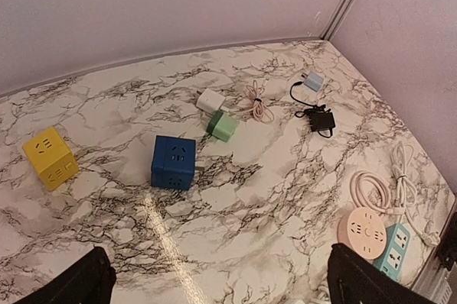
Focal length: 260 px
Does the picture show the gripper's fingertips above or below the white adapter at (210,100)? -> The gripper's fingertips appear below the white adapter at (210,100) in the picture.
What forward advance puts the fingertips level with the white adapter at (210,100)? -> The white adapter at (210,100) is 39.6 cm ahead.
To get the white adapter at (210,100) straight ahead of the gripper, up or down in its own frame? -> Move down.
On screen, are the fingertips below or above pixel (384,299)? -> In the image, the fingertips are above pixel (384,299).
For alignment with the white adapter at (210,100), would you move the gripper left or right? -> Pretty sure it's left.
